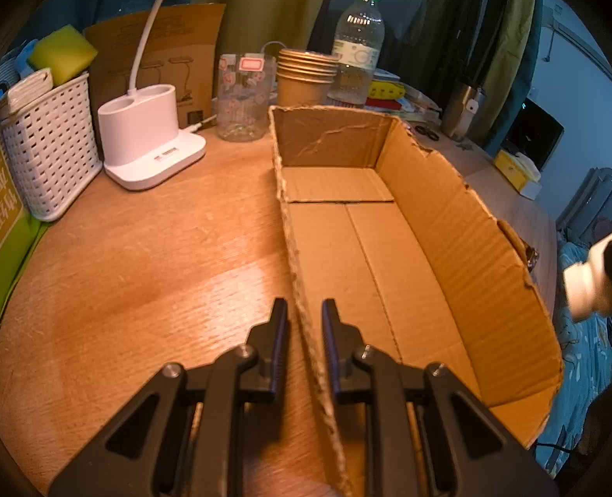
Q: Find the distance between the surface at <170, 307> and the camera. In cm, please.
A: The surface at <170, 307> sits about 12.0 cm away.
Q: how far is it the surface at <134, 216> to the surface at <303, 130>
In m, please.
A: I get 0.164 m.
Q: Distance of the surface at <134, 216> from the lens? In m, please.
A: I'd estimate 0.154 m.
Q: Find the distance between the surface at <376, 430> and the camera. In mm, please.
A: Estimated at 47 mm.
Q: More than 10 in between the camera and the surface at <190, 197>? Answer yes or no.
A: no
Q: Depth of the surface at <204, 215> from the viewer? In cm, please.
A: About 16.9 cm.
